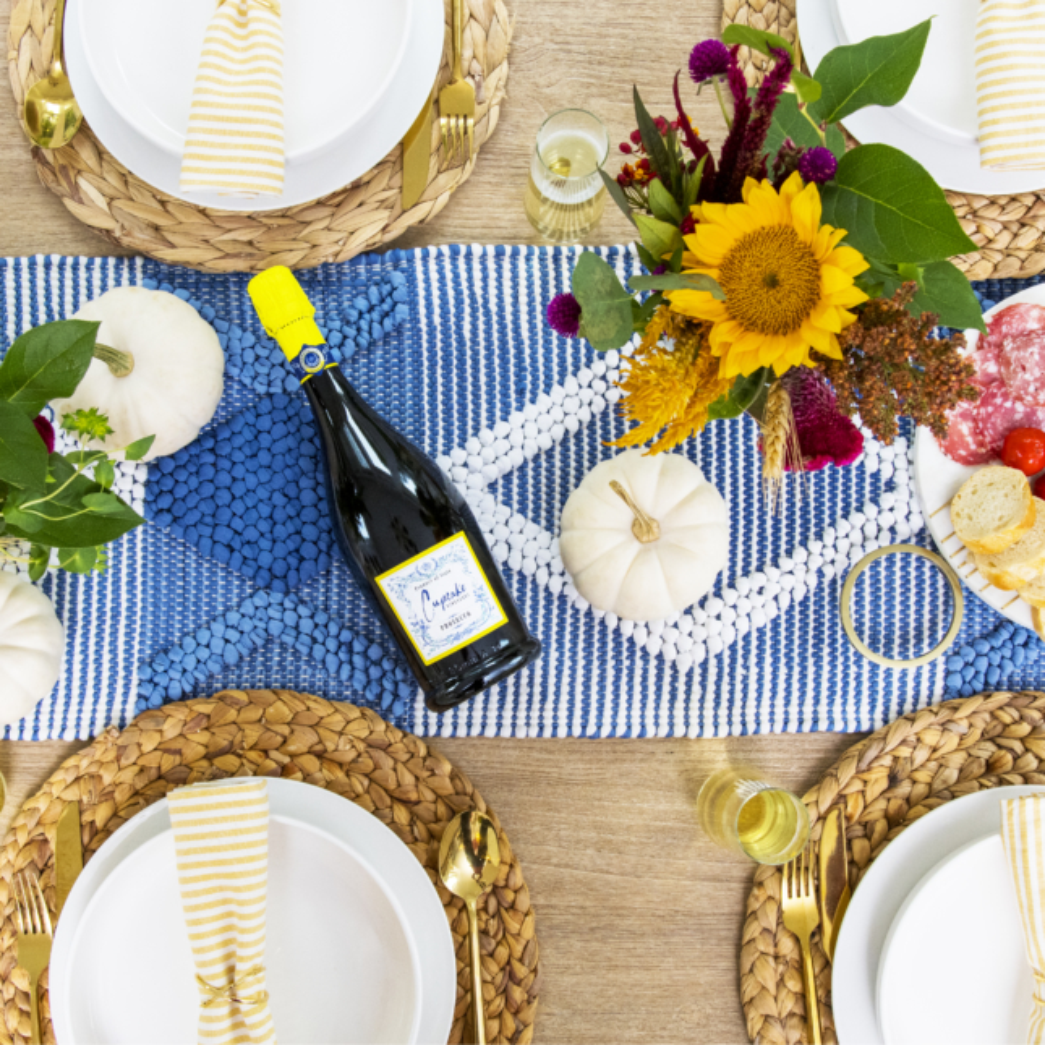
From the image, the width of the flower arrangement at pixel (781, 264) is estimated at 0.251m.
The white pumpkin at pixel (156, 370) has a width of 0.118m.
The gold knife at pixel (833, 878) measures 0.020m across.
The real width of the gold fork at pixel (802, 930) is roughly 0.025m.
Taking depth into account, the white pumpkin at pixel (156, 370) and the yellow striped napkin at pixel (226, 903) are 0.365m apart.
